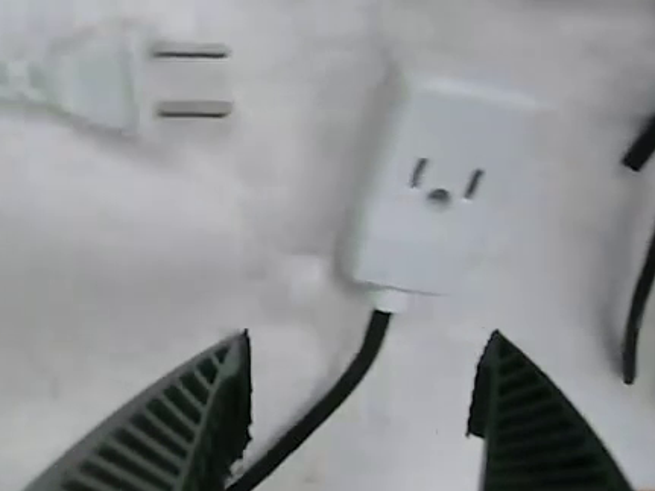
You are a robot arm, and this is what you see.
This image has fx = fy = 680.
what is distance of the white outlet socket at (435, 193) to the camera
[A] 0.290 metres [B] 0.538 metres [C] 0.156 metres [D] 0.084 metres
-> C
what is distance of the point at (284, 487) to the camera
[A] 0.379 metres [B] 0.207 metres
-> B
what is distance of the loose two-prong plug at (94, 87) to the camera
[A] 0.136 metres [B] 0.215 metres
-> A
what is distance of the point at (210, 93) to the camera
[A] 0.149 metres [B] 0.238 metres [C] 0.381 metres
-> A
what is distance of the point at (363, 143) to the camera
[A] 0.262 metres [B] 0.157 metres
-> B
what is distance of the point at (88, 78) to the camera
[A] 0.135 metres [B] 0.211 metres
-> A
